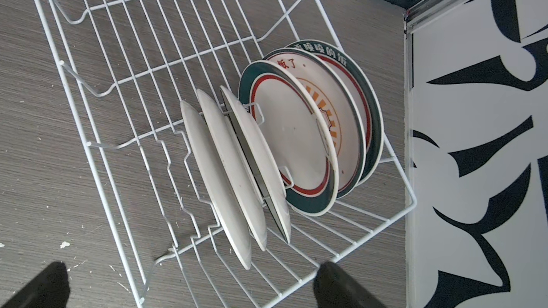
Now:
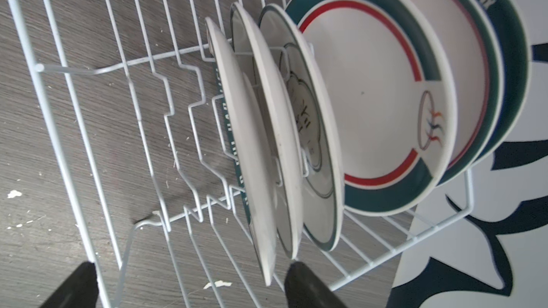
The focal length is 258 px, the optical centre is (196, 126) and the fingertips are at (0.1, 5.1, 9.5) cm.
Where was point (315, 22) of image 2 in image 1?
[258, 89]
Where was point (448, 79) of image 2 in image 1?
[318, 112]
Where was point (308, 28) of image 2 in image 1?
[256, 93]
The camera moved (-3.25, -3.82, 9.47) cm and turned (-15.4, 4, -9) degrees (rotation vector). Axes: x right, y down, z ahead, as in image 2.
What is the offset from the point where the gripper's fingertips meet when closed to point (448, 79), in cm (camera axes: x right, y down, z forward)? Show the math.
Match in image 1: (318, 112)
Lens distortion: small
Without the rotation = (318, 112) rotated by (15.4, -4, 9) degrees = (307, 60)
Parallax in x = 307 − 448 = -141 px
Pixels from centre = 307 − 196 = 111 px
Depth = (focal length × move right − pixels from centre × move ahead) / parallax = (258 × (-3.25) − 111 × 9.47) / (-141) = (-838.5 − 1051.17) / (-141) = -1889.67 / (-141) = 13.4 cm
Right of the camera = (x − centre x) × depth / focal length = (448 − 196) × 13.4 / 258 = 13.1 cm
Down from the camera = (y − centre y) × depth / focal length = (79 − 126) × 13.4 / 258 = -2.4 cm
Offset = (right, down, depth) − fingertips = (13.1, -2.4, 13.4) − (0.1, 5.1, 9.5) = (13.0, -7.5, 3.9) cm
Between the fingers? no
